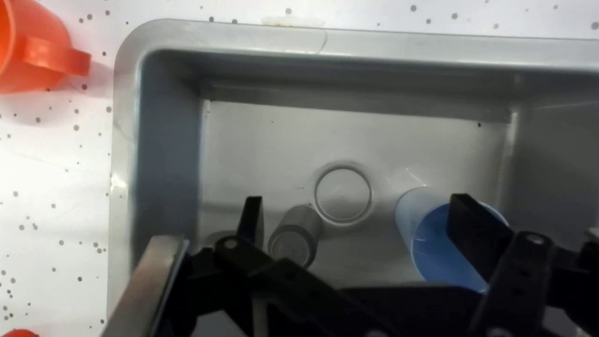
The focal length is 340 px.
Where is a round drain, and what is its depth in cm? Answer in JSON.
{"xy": [344, 192], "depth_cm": 24.4}
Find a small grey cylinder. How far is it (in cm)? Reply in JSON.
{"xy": [296, 235], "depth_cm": 19.0}
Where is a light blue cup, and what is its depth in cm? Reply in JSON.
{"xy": [441, 265], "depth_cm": 17.9}
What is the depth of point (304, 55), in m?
0.169
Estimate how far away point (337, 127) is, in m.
0.240
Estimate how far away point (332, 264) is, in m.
0.248
